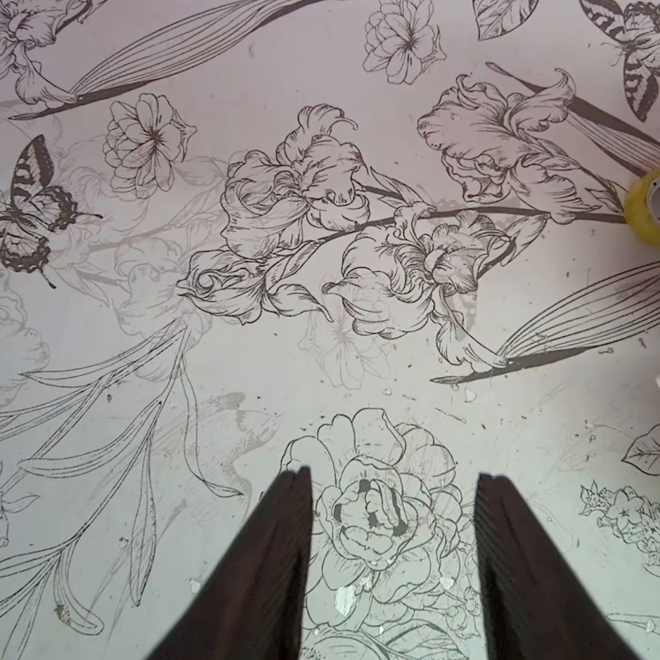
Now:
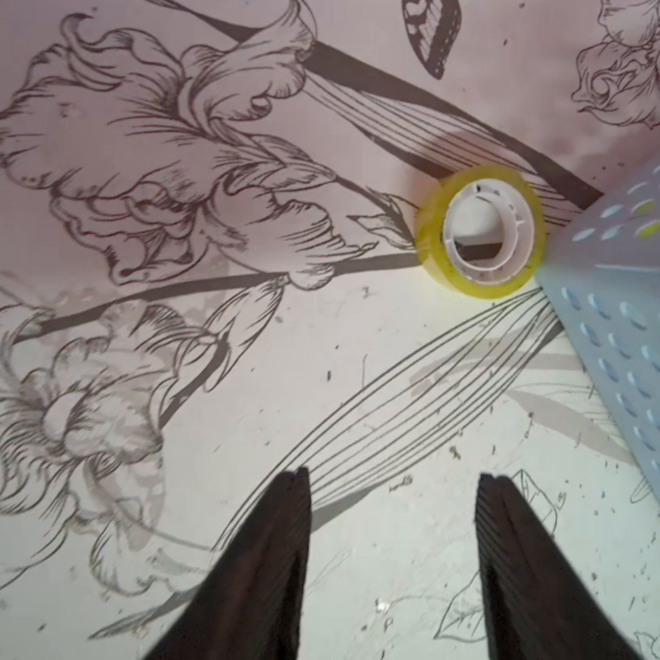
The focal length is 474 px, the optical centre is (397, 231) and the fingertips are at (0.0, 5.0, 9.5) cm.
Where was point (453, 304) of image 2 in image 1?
[645, 251]
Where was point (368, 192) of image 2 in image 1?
[597, 177]
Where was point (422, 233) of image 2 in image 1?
[629, 203]
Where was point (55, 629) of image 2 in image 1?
[415, 369]
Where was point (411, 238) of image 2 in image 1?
[621, 207]
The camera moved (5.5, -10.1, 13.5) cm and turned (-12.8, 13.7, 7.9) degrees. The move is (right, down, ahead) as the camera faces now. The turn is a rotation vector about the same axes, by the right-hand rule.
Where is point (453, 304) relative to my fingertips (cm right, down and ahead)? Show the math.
Same point in image 1: (645, 251)
Lens distortion: small
Without the rotation = (645, 251) rotated by (12.8, -13.7, -7.9) degrees = (511, 122)
Parallax in y = 122 - 304 = -182 px
Pixels from centre = 122 - 231 = -109 px
Depth = (focal length * move down - pixels from centre * move ahead) / parallax = (474 * (-10.1) - (-109) * 13.5) / (-182) = (-4787.4 - (-1471.5)) / (-182) = -3315.9 / (-182) = 18.2 cm
Right of the camera ≈ 2.1 cm
Down from the camera ≈ 2.6 cm
From the fingertips = (right, down, depth) - fingertips = (2.1, 2.6, 18.2) - (0.0, 5.0, 9.5) = (2.1, -2.4, 8.7) cm
Would the fingertips close on that exact spot? no
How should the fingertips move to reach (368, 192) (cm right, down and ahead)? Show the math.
Same point in image 1: (597, 177)
Lens distortion: small
Without the rotation = (597, 177) rotated by (12.8, -13.7, -7.9) degrees = (465, 53)
Parallax in y = 53 - 192 = -139 px
Pixels from centre = 53 - 231 = -178 px
Depth = (focal length * move down - pixels from centre * move ahead) / parallax = (474 * (-10.1) - (-178) * 13.5) / (-139) = (-4787.4 - (-2403)) / (-139) = -2384.4 / (-139) = 17.2 cm
Right of the camera = (x - centre x) * depth / focal length = (368 - 397) * 17.2 / 474 = -1.1 cm
Down from the camera = (y - centre y) * depth / focal length = (192 - 231) * 17.2 / 474 = -1.4 cm
From the fingertips = (right, down, depth) - fingertips = (-1.1, -1.4, 17.2) - (0.0, 5.0, 9.5) = (-1.1, -6.4, 7.7) cm
Would the fingertips close on that exact spot? no
